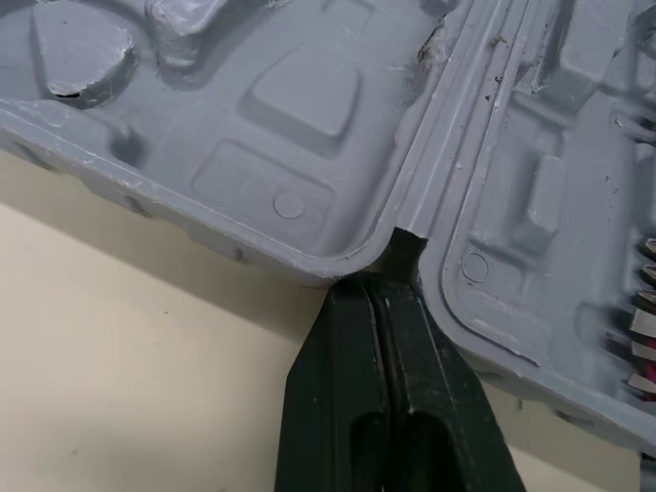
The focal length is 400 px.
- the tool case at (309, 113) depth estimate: 4 in
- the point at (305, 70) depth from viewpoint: 4 in
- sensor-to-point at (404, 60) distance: 5 in
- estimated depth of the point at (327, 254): 4 in
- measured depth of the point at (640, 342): 4 in
